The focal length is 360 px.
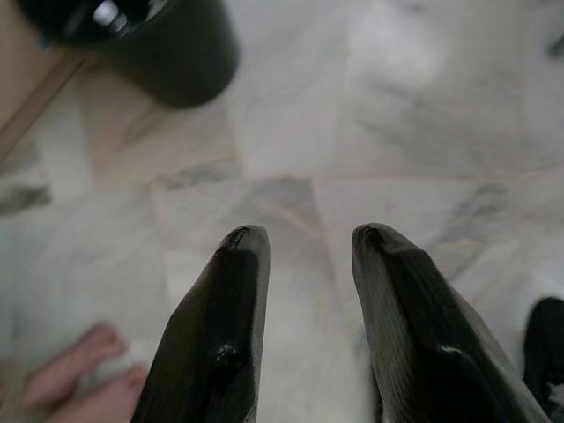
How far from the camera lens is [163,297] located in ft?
2.42

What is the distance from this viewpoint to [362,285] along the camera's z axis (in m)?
0.09

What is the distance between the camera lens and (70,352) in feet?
2.37

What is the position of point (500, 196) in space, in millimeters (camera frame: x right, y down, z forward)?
(388, -27, 637)

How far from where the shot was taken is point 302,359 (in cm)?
63.7

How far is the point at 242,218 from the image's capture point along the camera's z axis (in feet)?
2.34

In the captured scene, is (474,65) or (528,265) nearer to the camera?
(528,265)

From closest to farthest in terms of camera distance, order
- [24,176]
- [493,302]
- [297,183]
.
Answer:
[493,302] < [297,183] < [24,176]

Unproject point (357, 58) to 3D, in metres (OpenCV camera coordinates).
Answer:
(0.155, -0.325, 0.755)

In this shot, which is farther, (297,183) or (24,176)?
(24,176)

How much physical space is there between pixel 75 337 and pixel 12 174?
41.5 cm

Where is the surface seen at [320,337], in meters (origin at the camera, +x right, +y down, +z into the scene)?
(0.065, 0.224, 0.637)

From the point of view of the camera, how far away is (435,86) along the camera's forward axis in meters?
0.76

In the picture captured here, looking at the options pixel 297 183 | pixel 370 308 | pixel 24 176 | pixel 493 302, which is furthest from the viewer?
pixel 24 176

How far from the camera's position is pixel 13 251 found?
82.4 cm

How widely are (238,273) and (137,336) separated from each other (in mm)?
774

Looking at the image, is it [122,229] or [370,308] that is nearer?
[370,308]

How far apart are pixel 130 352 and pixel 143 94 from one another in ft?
1.86

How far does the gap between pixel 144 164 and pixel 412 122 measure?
0.58m

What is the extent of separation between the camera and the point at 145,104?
0.81 meters

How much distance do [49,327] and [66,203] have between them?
0.28 meters

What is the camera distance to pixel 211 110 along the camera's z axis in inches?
31.04

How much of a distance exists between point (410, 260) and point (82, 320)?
878mm
